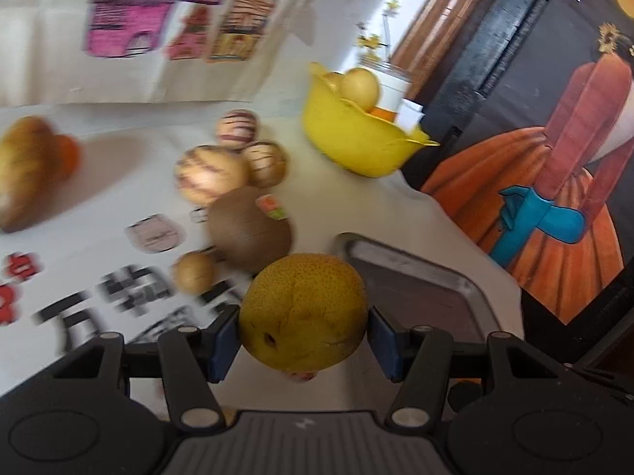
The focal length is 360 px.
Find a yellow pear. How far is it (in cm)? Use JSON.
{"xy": [302, 311], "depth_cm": 12.0}
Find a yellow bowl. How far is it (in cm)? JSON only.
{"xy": [359, 141], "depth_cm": 45.2}
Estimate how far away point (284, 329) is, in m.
0.120
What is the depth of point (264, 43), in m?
0.383
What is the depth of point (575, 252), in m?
0.720
